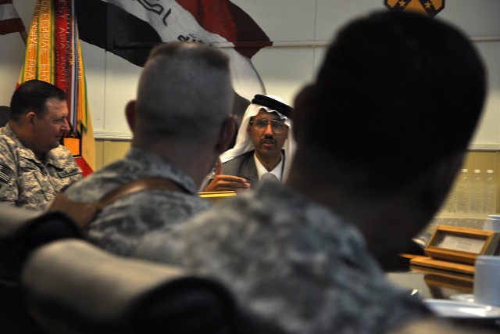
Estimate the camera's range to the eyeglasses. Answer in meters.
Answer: Looks like 3.84 meters.
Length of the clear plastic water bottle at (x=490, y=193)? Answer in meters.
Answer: Approximately 0.21 meters.
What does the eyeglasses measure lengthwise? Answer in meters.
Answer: Probably 0.13 meters.
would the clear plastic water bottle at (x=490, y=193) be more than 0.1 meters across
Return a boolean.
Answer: false
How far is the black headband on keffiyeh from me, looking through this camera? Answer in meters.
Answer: Depth: 3.97 meters.
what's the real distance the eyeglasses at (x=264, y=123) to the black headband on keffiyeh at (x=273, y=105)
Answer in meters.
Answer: 0.16 meters
